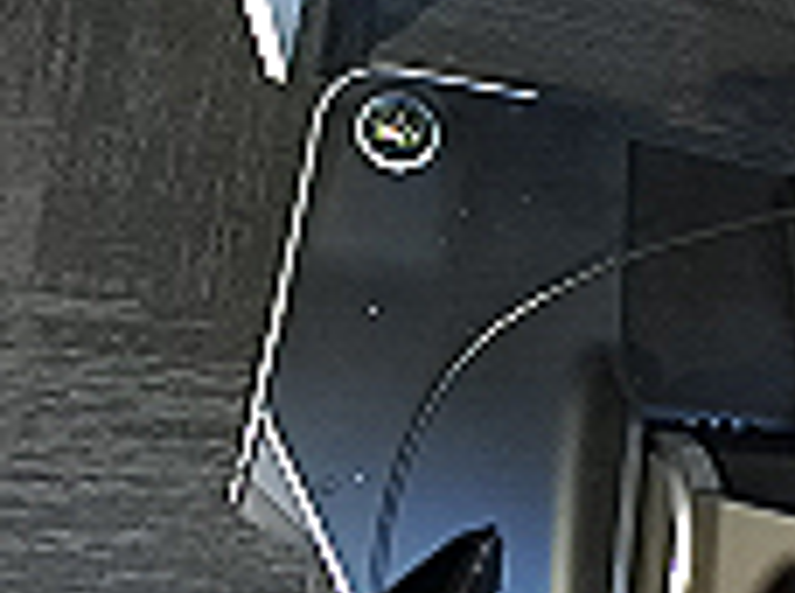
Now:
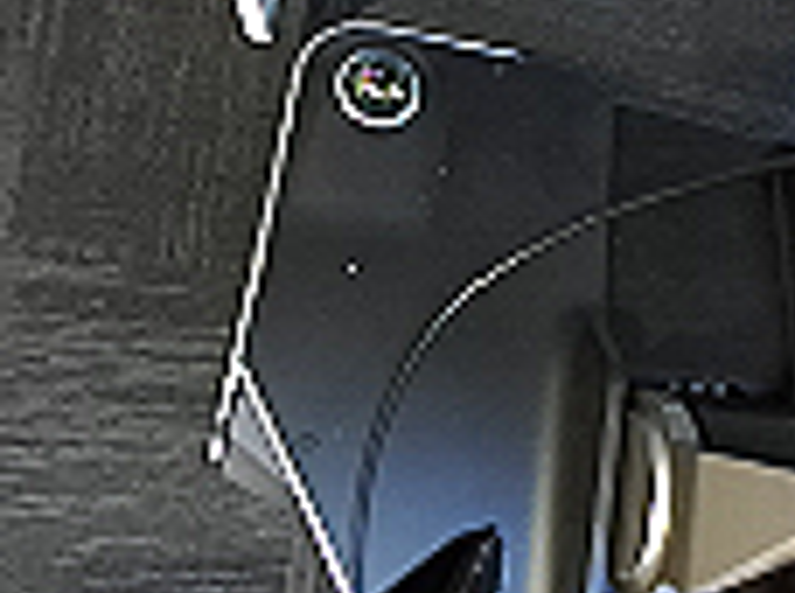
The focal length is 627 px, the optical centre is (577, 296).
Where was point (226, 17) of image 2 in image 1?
[247, 57]
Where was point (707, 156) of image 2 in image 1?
[721, 191]
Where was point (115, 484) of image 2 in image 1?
[130, 519]
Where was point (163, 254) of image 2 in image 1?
[182, 288]
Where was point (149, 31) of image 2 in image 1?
[171, 71]
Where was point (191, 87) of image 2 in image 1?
[211, 124]
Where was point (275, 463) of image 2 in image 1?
[296, 507]
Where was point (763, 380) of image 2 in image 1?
[779, 414]
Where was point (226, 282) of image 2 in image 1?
[243, 316]
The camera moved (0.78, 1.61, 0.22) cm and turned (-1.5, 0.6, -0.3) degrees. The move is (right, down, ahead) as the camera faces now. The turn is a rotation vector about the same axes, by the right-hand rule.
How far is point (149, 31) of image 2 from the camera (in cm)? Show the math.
In image 1: (171, 71)
Lens distortion: small
With the camera's turn undone = (171, 71) rotated by (1.5, -0.6, 0.3) degrees = (159, 48)
Shift in y = 48 - 31 = 17 px
Pixels from centre = 48 - 296 = -248 px
Depth = (focal length × move down - pixels from centre × move ahead) / shift = (627 × 1.61 - (-248) × 0.22) / 17 = (1009.47 - (-54.56)) / 17 = 1064.03 / 17 = 62.6 cm
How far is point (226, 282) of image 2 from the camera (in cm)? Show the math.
In image 1: (243, 316)
Lens distortion: small
With the camera's turn undone = (243, 316) rotated by (1.5, -0.6, 0.3) degrees = (235, 298)
Shift in y = 298 - 282 = 16 px
Pixels from centre = 298 - 296 = 2 px
Depth = (focal length × move down - pixels from centre × move ahead) / shift = (627 × 1.61 - 2 × 0.22) / 16 = (1009.47 - 0.44) / 16 = 1009.03 / 16 = 63.1 cm
